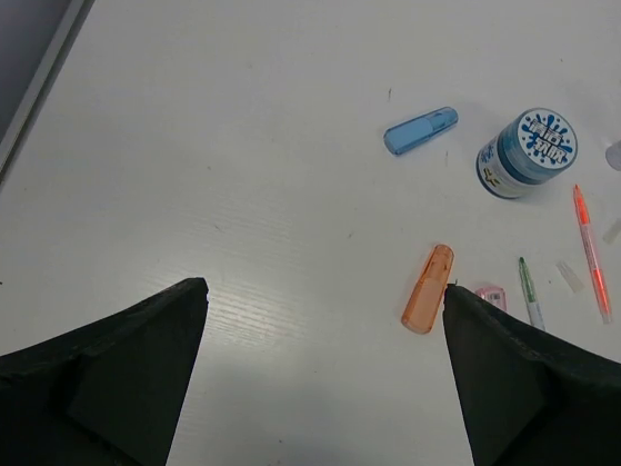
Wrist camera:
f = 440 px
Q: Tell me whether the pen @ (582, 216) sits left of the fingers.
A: no
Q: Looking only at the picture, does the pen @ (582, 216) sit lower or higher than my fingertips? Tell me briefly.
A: The pen @ (582, 216) is higher in the picture.
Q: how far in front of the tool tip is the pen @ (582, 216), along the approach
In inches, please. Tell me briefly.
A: Measured along the approach axis, the fingertips are short of the pen @ (582, 216) by 9 in.
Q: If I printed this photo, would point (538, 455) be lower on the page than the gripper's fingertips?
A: Yes.
